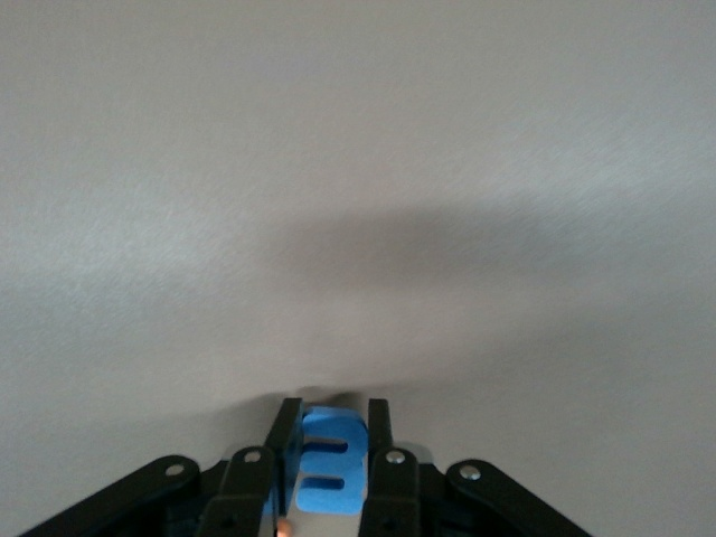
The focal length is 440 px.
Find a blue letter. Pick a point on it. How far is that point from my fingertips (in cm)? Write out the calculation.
Where the fingertips would meet: pixel (334, 437), depth ≈ 16.4 cm
Blue letter: pixel (329, 461), depth ≈ 15.3 cm
Ahead = object depth - fingertip depth = 15.3 - 16.4 = -1.1 cm
Right of the fingertips ≈ -0.1 cm
Down from the fingertips ≈ 0.4 cm
Total distance = √(ahead² + right² + down²) = √((-1.1)² + (-0.1)² + 0.4²) = 1.2 cm
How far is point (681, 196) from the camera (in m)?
0.170
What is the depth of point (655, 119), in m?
0.167
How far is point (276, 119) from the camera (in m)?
0.158
